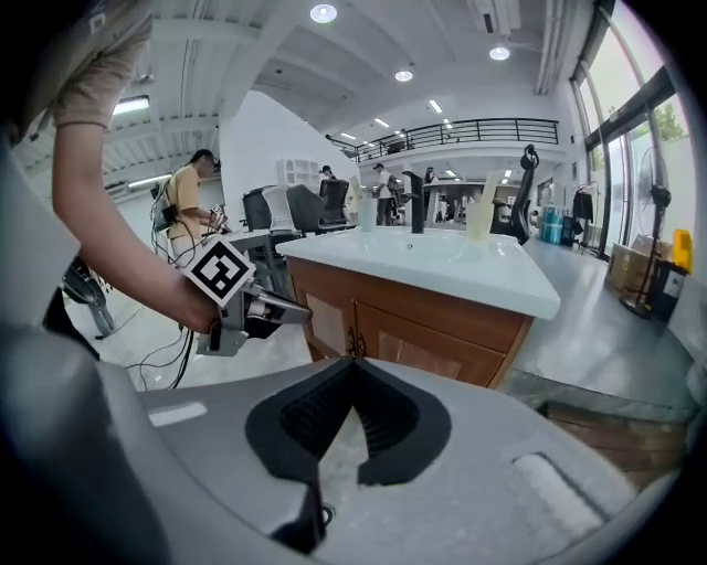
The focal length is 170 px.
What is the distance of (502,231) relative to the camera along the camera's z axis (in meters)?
1.040

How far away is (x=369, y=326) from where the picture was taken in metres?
0.344

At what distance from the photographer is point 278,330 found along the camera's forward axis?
1.254 m

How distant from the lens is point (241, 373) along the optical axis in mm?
866

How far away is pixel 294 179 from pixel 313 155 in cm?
90.3

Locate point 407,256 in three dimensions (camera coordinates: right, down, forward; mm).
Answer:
(92, -39, 275)

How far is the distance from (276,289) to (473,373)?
1432 millimetres

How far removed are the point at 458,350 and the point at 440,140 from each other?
6.799 m

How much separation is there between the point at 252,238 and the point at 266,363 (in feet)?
2.895

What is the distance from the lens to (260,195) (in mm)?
1919

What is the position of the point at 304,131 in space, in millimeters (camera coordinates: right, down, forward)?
(-1125, -3419, 3045)

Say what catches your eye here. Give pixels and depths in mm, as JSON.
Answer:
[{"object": "closed doors", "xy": [425, 338], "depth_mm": 256}]

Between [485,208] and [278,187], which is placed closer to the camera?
[485,208]

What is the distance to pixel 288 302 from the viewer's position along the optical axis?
248 millimetres

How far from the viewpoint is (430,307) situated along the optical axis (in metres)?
0.231

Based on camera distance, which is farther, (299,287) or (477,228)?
(299,287)

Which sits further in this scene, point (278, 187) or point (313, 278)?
point (278, 187)

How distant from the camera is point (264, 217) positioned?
6.669 feet
